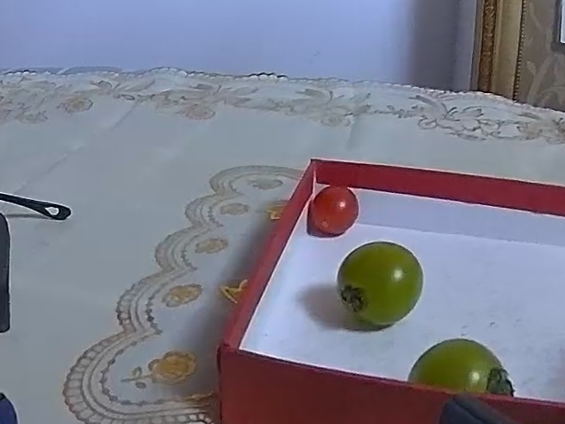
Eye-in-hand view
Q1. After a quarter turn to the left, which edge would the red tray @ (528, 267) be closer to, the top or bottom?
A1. Top.

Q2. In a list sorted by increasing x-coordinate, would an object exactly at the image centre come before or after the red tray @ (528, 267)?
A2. Before.

